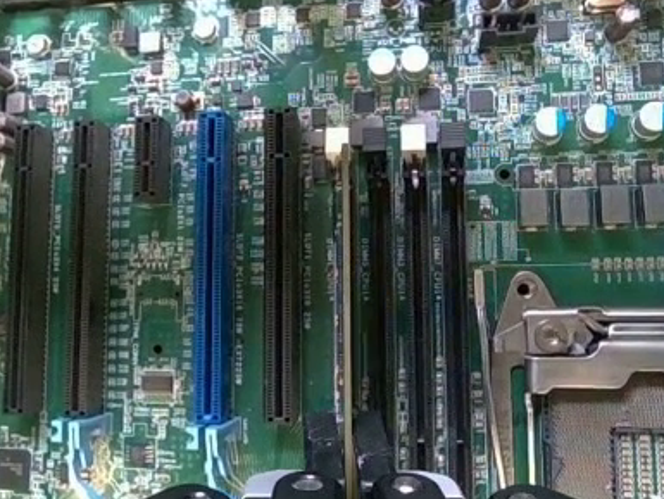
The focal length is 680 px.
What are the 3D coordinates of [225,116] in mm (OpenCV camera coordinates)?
(-32, -39, 200)

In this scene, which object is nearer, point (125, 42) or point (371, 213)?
point (371, 213)

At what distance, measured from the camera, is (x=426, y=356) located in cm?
18.8

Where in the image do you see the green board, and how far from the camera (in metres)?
(154,391), 0.201 metres

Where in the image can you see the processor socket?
[652, 423]

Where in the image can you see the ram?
(345, 320)

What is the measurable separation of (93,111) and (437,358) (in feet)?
0.43

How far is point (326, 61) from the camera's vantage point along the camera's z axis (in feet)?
0.67

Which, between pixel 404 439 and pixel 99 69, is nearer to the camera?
pixel 404 439

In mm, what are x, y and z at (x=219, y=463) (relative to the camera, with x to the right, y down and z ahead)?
(-31, 58, 184)

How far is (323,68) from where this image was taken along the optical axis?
8.06 inches

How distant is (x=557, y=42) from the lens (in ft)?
0.64

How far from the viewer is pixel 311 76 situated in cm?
20.5

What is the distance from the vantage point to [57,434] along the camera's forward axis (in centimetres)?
20.3

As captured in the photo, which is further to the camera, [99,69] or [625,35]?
[99,69]

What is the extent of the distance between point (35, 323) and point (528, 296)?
5.75 inches

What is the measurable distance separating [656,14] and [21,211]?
19.4cm

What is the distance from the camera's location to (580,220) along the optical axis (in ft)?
0.60

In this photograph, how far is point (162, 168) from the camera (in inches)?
7.98

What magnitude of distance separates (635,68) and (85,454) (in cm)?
18.9
